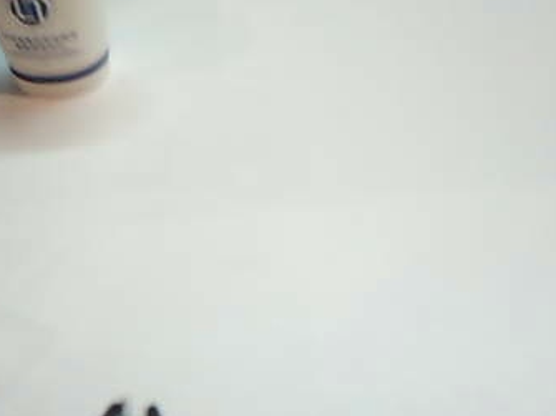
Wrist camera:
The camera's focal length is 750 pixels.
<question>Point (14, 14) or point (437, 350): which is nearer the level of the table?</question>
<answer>point (437, 350)</answer>
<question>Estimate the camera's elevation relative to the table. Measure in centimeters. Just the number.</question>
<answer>21.6</answer>
